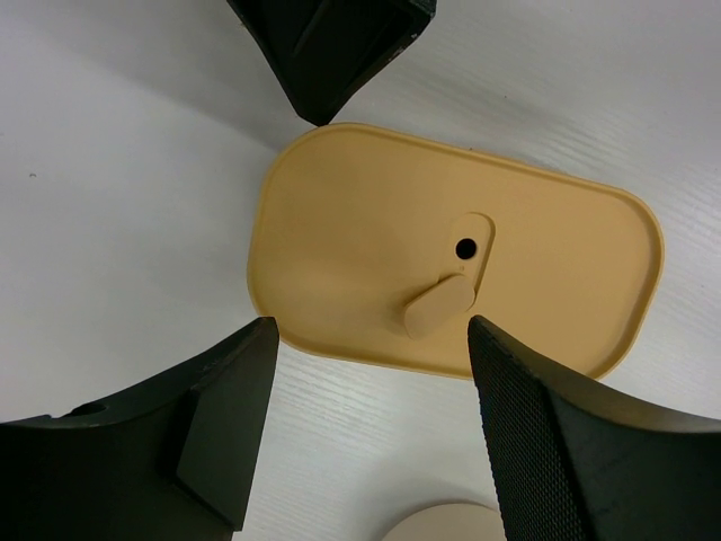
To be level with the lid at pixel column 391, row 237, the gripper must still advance 5.7 cm.
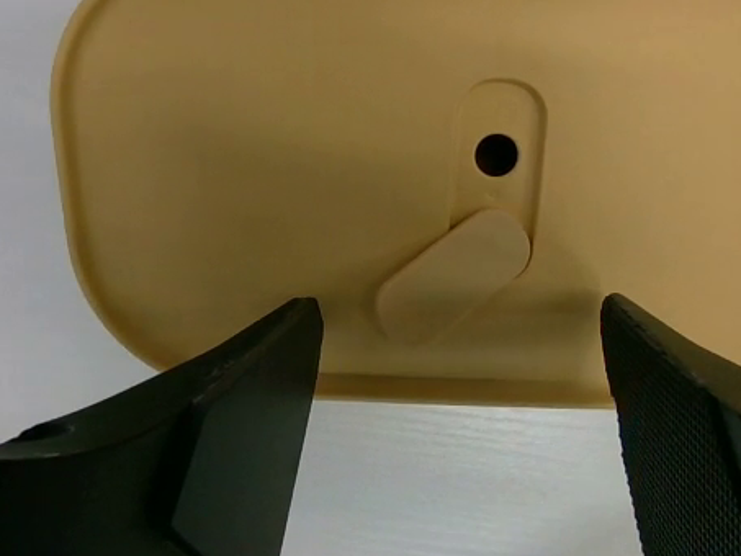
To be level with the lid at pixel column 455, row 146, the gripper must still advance 2.5 cm.
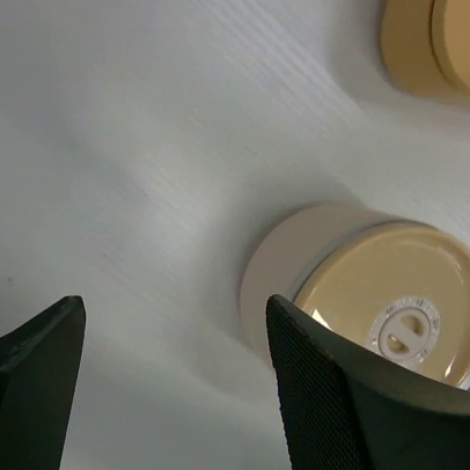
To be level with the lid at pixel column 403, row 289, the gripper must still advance 4.8 cm.
